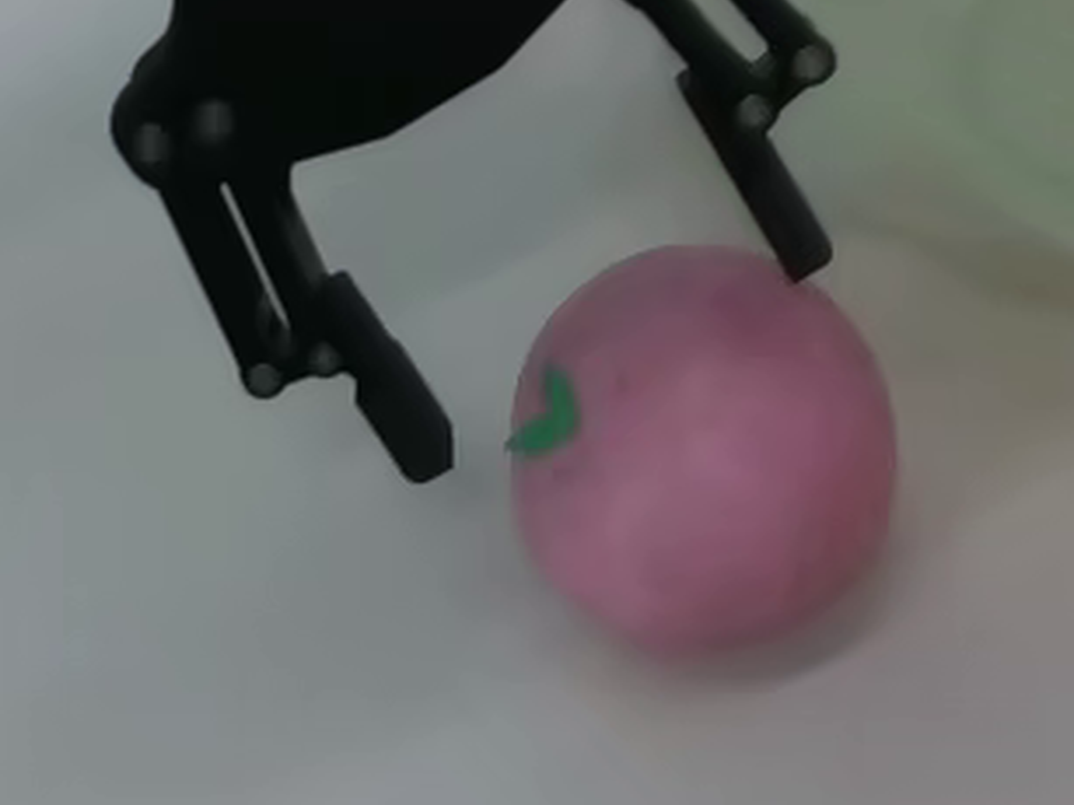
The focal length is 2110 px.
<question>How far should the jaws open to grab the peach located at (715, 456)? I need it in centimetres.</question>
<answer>6 centimetres.</answer>
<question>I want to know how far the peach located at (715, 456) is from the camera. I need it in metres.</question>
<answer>0.33 metres.</answer>
